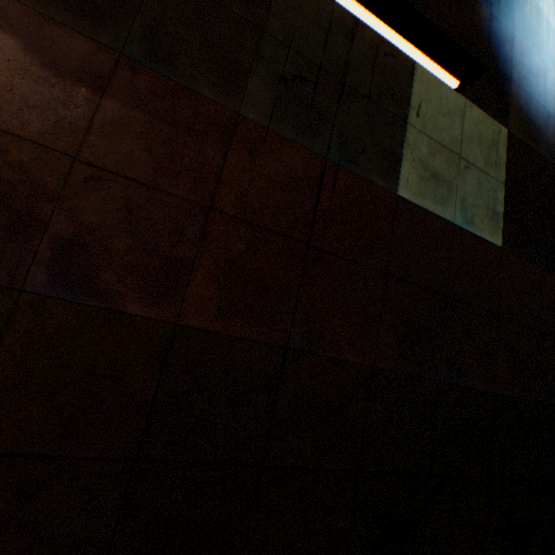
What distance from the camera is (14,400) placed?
267cm

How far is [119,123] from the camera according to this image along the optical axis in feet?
10.9

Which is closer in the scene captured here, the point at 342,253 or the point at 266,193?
the point at 266,193

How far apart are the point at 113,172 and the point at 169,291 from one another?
1.53 meters

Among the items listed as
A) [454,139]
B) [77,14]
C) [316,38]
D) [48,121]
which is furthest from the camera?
[454,139]

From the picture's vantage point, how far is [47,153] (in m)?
3.00

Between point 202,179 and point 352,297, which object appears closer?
point 202,179

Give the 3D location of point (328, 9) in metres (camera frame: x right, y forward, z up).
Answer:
(0.88, 4.82, 4.67)

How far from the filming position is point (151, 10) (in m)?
3.62

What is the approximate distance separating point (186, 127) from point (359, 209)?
2.85 metres

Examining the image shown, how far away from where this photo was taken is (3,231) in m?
2.78

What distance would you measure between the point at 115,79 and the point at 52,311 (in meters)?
2.82

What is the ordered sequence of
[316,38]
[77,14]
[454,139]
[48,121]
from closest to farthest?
[48,121], [77,14], [316,38], [454,139]

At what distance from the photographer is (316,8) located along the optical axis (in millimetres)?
4727

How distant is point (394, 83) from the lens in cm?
527

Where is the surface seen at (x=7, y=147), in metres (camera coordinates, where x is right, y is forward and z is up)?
(-2.79, 2.87, 1.34)

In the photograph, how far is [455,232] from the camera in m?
5.47

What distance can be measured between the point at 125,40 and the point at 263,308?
3779 millimetres

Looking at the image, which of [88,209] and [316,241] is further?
[316,241]

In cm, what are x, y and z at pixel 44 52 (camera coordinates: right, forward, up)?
(-260, 310, 251)

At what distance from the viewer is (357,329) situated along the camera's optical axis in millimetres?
4312

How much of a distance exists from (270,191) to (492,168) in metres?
5.53

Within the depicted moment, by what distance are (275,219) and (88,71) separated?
2.79 metres
